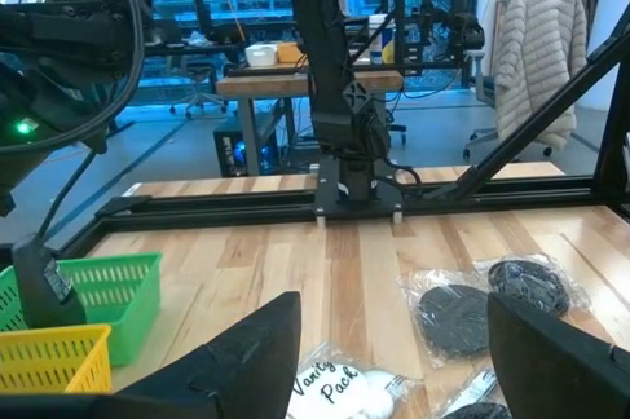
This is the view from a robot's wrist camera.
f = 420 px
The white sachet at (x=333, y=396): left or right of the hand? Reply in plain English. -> Measured against the claw, the white sachet at (x=333, y=396) lies left.
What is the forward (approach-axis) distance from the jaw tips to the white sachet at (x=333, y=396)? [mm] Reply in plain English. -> Counting only the direction the gripper points, the white sachet at (x=333, y=396) is ahead of the jaw tips by 151 mm.
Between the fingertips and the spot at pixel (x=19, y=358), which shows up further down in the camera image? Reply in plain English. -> In the camera image, the spot at pixel (x=19, y=358) appears further down.
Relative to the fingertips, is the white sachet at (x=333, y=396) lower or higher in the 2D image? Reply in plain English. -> The white sachet at (x=333, y=396) is lower in the 2D image.
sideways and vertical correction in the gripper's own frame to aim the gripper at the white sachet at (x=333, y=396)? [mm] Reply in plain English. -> To line the gripper up with the white sachet at (x=333, y=396) in its own frame, it should move 32 mm left and 159 mm down.
